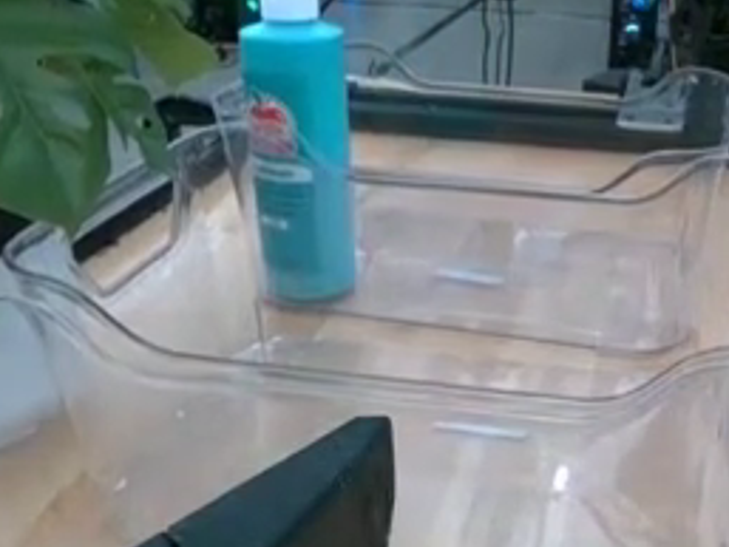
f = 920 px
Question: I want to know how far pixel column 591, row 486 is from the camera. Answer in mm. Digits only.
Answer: 279

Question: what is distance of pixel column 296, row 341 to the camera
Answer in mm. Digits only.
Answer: 475

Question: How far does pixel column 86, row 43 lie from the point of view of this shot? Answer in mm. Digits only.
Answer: 318

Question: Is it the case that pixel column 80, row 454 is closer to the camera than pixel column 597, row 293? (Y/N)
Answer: Y

